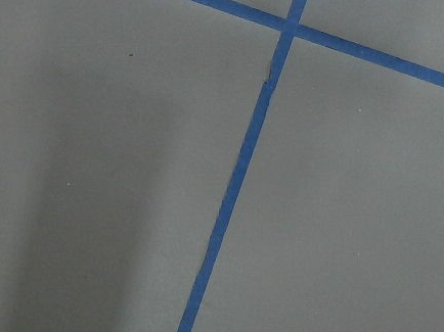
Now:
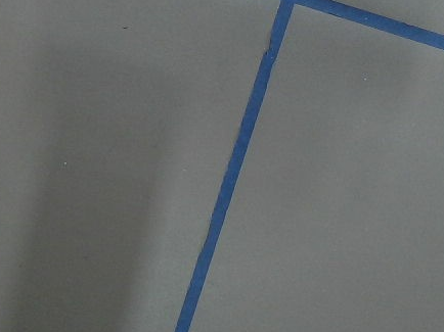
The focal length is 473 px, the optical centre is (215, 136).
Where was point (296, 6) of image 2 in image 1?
[295, 39]
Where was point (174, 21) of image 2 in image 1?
[178, 50]
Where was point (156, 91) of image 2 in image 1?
[159, 116]
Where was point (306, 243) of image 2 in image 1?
[300, 266]
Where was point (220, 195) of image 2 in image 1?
[218, 218]
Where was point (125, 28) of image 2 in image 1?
[131, 55]
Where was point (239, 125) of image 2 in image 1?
[239, 150]
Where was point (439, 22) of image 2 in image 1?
[430, 58]
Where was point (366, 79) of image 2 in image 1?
[360, 109]
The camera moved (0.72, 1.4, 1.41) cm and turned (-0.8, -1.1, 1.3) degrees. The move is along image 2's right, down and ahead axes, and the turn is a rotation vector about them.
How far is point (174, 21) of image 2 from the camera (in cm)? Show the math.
In image 1: (178, 50)
Lens distortion: small
Corrected for the turn = (178, 50) rotated by (0.8, 1.1, -1.3) degrees = (185, 44)
Disparity in y = 44 - 21 = 23 px
Pixels from centre = 44 - 136 = -92 px
Depth = (focal length · move down - pixels from centre · move ahead) / disparity = (473 · 1.4 - (-92) · 1.41) / 23 = (662.2 - (-129.72)) / 23 = 791.92 / 23 = 34.4 cm
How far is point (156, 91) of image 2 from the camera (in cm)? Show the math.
In image 1: (159, 116)
Lens distortion: small
Corrected for the turn = (159, 116) rotated by (0.8, 1.1, -1.3) degrees = (168, 111)
Disparity in y = 111 - 91 = 20 px
Pixels from centre = 111 - 136 = -25 px
Depth = (focal length · move down - pixels from centre · move ahead) / disparity = (473 · 1.4 - (-25) · 1.41) / 20 = (662.2 - (-35.25)) / 20 = 697.45 / 20 = 34.9 cm
